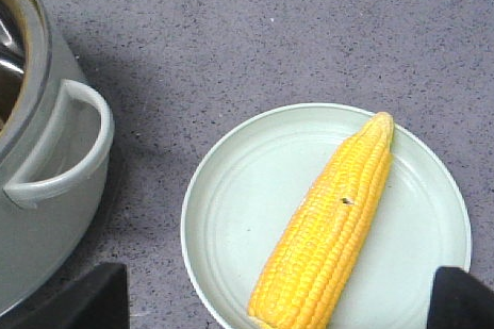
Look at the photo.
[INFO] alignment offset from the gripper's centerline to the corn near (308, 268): 0.017 meters to the right and 0.097 meters down
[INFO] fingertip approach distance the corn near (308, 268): 0.172 meters
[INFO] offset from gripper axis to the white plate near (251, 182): 0.021 meters to the left and 0.077 meters down
